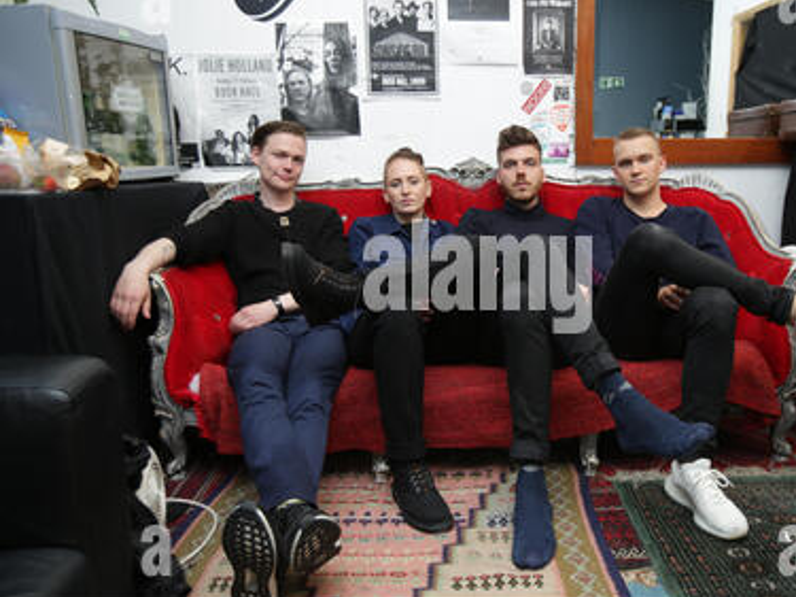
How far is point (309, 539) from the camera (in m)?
1.140
